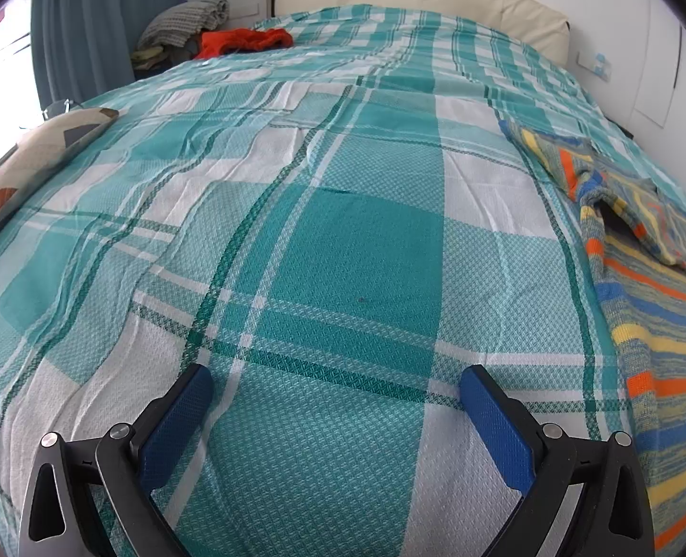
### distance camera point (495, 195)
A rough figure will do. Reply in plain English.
16 centimeters or so.

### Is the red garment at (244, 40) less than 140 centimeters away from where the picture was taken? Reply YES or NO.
YES.

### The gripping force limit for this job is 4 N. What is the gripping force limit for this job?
4 N

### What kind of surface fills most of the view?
A bed with a plaid cover

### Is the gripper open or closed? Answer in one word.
Open

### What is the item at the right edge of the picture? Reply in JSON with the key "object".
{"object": "striped cloth"}

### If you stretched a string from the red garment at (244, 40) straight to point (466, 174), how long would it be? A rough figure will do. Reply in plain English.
Looks like 114 centimeters.

